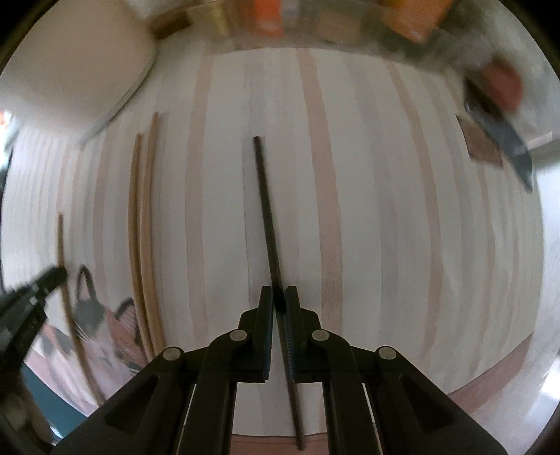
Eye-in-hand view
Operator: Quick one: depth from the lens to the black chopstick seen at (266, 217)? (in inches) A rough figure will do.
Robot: 5 inches
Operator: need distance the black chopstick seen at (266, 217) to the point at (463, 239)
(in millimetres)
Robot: 163 millimetres
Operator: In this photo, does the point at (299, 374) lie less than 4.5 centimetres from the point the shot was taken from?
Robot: no
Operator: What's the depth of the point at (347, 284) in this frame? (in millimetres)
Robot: 134 millimetres
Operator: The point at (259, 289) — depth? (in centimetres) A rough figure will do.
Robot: 13 centimetres
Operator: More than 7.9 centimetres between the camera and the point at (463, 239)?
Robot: yes
